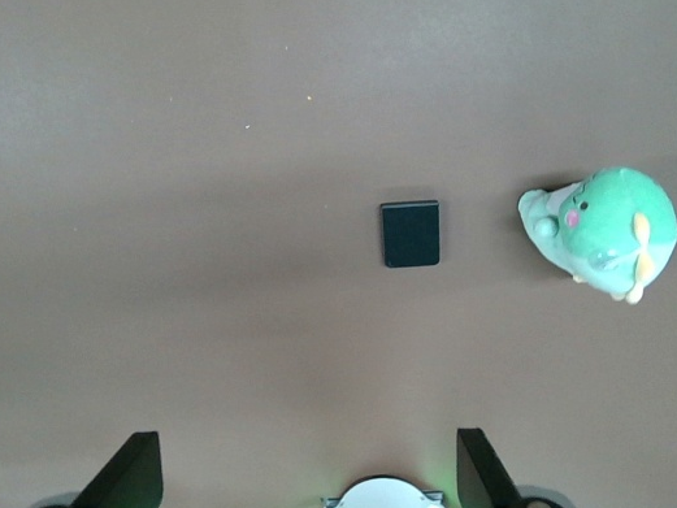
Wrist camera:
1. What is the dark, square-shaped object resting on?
A plain greyish-brown surface
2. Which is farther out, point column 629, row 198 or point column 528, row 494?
Point column 528, row 494
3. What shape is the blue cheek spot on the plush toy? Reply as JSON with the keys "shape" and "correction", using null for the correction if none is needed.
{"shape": "round", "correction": "The cheek spot is pink, not blue."}
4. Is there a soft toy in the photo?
Yes, there is.
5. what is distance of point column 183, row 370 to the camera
729 millimetres
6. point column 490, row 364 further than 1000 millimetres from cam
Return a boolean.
False
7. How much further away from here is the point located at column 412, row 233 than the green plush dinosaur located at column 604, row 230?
173 millimetres
